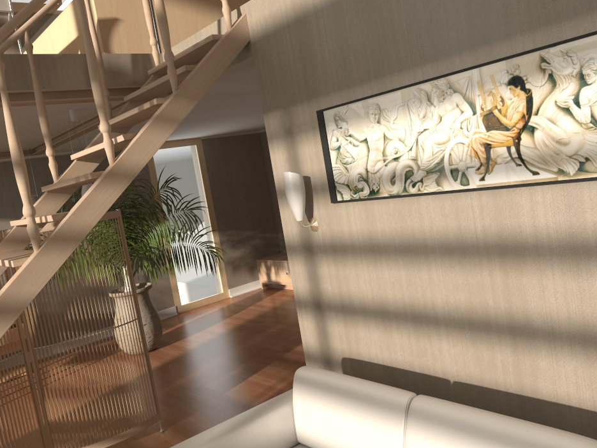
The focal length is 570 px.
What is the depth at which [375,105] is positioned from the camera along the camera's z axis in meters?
2.64

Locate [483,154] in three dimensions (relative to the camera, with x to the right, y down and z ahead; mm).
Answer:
(736, -276, 2263)

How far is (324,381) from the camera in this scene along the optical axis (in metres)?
2.65

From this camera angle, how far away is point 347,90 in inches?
109

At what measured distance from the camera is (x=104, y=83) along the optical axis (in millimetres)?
3682

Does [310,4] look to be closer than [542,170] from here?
No

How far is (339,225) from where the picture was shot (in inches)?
118

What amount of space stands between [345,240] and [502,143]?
3.41 feet

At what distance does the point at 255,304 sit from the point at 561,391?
5.75 metres

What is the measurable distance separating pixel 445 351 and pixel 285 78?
5.41 ft

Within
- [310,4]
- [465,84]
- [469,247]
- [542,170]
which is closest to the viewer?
[542,170]

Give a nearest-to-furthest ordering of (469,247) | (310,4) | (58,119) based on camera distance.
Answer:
(469,247), (310,4), (58,119)

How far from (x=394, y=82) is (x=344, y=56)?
34 cm

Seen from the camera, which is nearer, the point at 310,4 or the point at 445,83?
the point at 445,83

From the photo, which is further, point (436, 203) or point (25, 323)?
point (25, 323)

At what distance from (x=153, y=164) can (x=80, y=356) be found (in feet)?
8.83

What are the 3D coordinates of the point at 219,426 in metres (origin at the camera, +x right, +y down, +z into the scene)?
(-0.38, 0.96, 2.68)

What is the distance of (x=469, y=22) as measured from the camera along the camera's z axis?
2215mm

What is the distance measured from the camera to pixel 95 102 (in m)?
2.72

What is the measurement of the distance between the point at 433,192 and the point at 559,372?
2.86 ft

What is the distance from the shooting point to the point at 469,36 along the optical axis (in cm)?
222

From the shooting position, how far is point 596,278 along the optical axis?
6.67 ft

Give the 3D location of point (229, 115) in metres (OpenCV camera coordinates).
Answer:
(-0.73, -1.16, 6.04)
